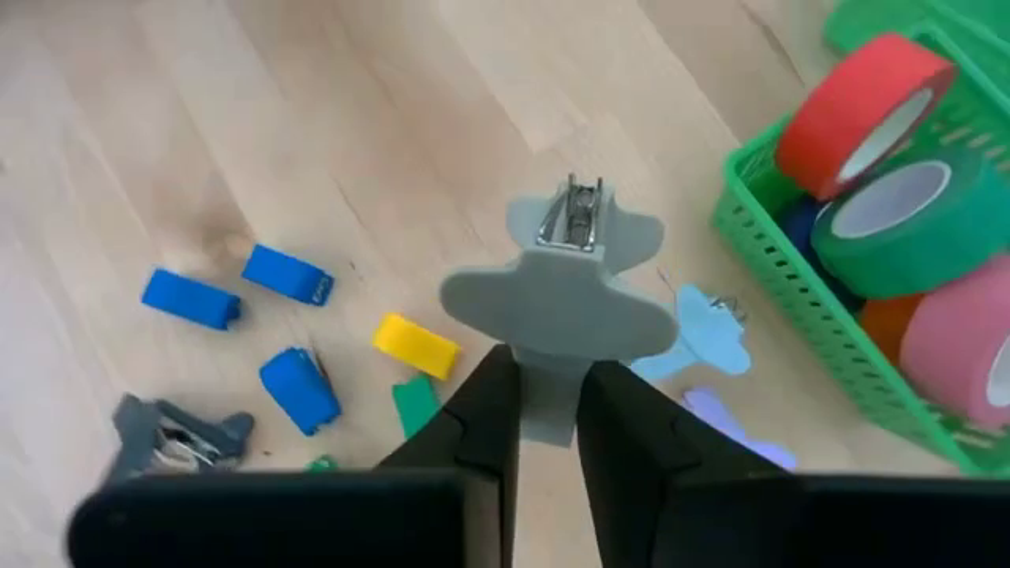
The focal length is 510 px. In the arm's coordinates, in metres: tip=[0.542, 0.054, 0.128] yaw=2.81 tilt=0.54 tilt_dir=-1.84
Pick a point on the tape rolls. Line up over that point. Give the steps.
Tape rolls: pixel (887, 180)
Spot straight below the gripper: (552, 371)
Error right in the image: about 0.142 m
Error up in the image: about 0.078 m
Image right, in the arm's axes = (cos(yaw), sin(yaw)) = (cos(2.81), sin(2.81)) = (-0.946, 0.326)
Image up, in the arm's axes = (-sin(yaw), cos(yaw)) = (-0.326, -0.946)
Move = error right * image right + error up * image up = 0.142 * (-0.946, 0.326) + 0.078 * (-0.326, -0.946) = (-0.160, -0.027) m
Target = tip + move = (0.542, 0.054) + (-0.160, -0.027) = (0.382, 0.027) m
Distance to move = sqrt((-0.160)^2 + (-0.027)^2) = 0.162 m
Lined up before the move (within 0.02 m)? 0.162 >= 0.02, so no
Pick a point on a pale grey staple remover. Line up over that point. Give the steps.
Pale grey staple remover: pixel (556, 313)
Spot straight below the gripper: (552, 371)
Error right in the image: about -0.001 m
Error up in the image: about 0.009 m
Image right, in the arm's axes = (cos(yaw), sin(yaw)) = (cos(2.81), sin(2.81)) = (-0.946, 0.326)
Image up, in the arm's axes = (-sin(yaw), cos(yaw)) = (-0.326, -0.946)
Move = error right * image right + error up * image up = -0.001 * (-0.946, 0.326) + 0.009 * (-0.326, -0.946) = (-0.002, -0.009) m
Target = tip + move = (0.542, 0.054) + (-0.002, -0.009) = (0.540, 0.045) m
Distance to move = sqrt((-0.002)^2 + (-0.009)^2) = 0.009 m
Lined up before the move (within 0.02 m)? 0.009 < 0.02, so yes
